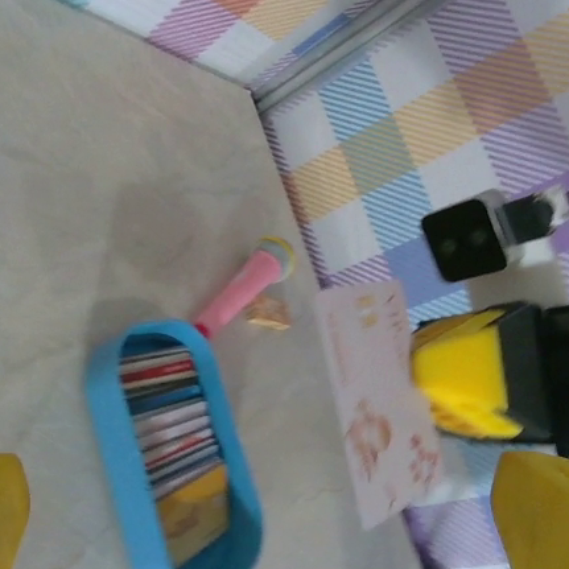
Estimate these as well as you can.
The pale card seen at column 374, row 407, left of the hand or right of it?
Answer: Right for the pale card seen at column 374, row 407.
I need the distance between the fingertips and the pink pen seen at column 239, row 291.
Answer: My estimate: 423 millimetres.
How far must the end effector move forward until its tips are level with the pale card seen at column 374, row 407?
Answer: Roughly 89 millimetres ahead of the tips.
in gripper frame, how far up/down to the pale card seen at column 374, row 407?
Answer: Shift 56 millimetres down.
